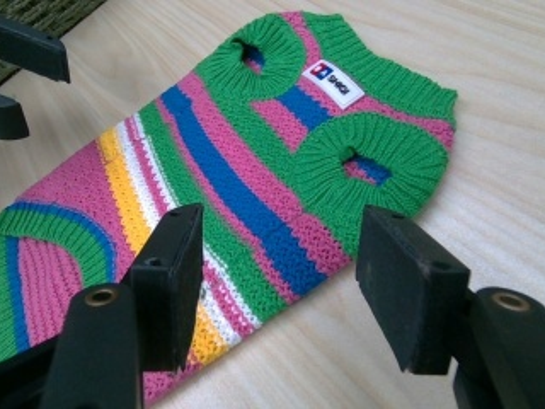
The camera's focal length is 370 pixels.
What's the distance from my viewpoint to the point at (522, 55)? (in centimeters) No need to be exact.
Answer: 18
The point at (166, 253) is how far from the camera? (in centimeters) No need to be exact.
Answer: 7
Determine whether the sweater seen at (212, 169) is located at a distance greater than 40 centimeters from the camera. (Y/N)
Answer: N
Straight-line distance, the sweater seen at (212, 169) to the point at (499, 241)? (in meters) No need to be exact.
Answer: 0.13
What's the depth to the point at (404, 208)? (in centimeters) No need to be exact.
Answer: 16
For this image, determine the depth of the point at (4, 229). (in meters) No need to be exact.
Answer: 0.22
